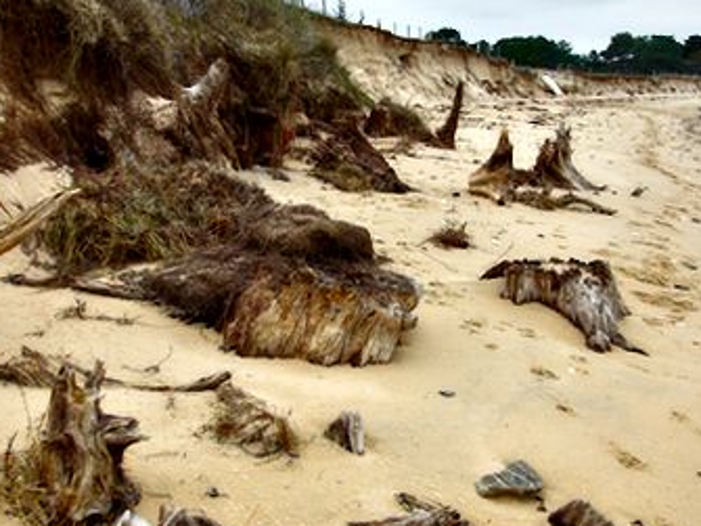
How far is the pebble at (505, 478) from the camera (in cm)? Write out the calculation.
Edge pixels: (474, 483), (544, 487)
True size ≈ 30.3 cm
Size in pixels = sqrt((544 - 474)^2 + (487 - 483)^2) = 70 px
Focal length ≈ 780 px
Depth = focal length * true size / size in pixels = 780 * 30.3 / 70 = 337.6 cm
